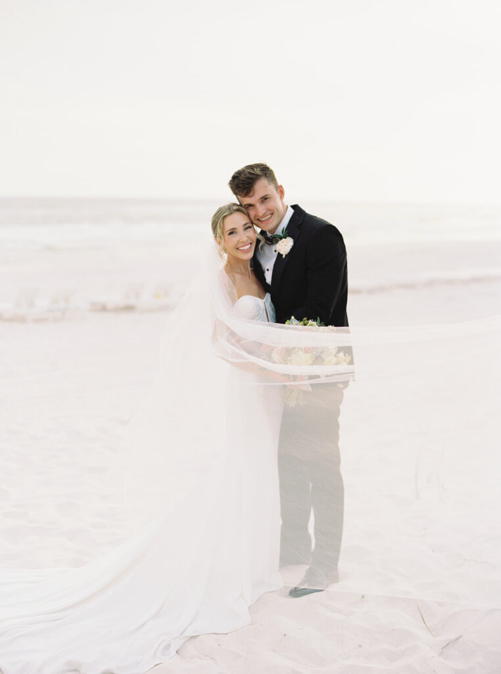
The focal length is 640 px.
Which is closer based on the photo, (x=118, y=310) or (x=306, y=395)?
(x=306, y=395)

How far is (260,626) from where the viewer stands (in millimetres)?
2775

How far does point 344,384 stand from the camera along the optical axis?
288 cm

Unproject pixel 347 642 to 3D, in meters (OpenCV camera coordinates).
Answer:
(0.41, 1.30, 2.71)

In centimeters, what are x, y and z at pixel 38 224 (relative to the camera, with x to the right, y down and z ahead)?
(-857, -453, 2580)

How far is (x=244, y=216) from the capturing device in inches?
115

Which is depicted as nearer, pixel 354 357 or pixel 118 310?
pixel 354 357

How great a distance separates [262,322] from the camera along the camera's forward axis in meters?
2.90

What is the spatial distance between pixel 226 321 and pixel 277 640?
4.56ft

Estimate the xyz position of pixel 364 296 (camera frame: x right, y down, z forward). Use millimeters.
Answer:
(2506, -888, 14016)

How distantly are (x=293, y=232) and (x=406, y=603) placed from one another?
5.95ft

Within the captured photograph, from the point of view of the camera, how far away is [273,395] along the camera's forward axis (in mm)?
2939

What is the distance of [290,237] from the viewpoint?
9.64ft

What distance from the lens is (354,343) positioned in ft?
9.42

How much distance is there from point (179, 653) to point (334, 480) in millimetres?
975

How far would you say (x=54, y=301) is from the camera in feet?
40.3

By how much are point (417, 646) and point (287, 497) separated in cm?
82

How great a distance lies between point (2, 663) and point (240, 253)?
1948mm

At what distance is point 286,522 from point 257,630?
18.7 inches

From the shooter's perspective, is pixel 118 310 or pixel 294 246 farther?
pixel 118 310

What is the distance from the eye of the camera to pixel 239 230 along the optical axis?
2.90 m
